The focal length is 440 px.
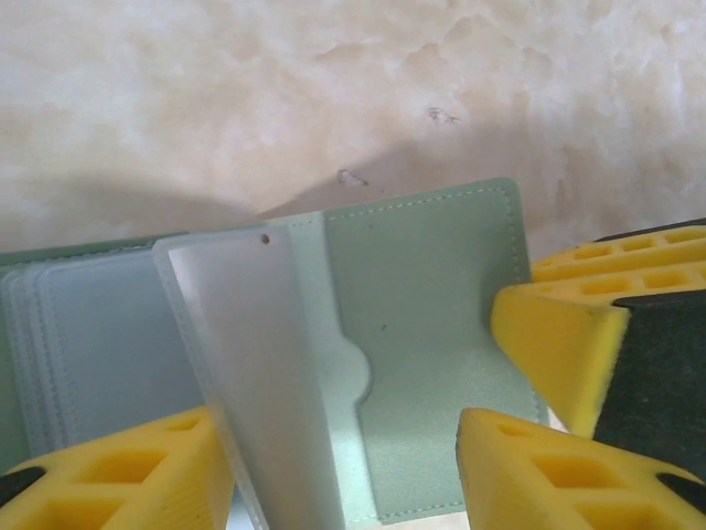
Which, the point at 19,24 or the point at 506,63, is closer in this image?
the point at 19,24

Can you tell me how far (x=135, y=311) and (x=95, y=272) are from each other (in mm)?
14

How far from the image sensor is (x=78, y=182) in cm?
11.8

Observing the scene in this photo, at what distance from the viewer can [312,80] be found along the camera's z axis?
15.2cm

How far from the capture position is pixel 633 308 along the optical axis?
3.52 inches

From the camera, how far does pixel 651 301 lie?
0.090 metres

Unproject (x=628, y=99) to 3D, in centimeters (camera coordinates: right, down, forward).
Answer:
(15.7, -9.4, 23.8)

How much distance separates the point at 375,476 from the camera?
5.54 inches

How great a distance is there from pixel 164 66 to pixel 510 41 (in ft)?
0.504

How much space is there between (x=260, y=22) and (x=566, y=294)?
128mm

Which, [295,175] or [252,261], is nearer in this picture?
[252,261]

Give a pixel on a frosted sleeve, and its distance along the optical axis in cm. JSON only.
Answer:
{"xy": [259, 366], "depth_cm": 9.9}

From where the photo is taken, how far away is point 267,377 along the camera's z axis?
101 mm

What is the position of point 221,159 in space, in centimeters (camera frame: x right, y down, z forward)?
(-3.9, -3.4, 13.6)

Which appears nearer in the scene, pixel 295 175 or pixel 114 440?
pixel 114 440

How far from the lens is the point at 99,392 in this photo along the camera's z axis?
10.7 centimetres

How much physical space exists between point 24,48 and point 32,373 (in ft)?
0.281

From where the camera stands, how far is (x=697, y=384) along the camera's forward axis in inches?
3.45
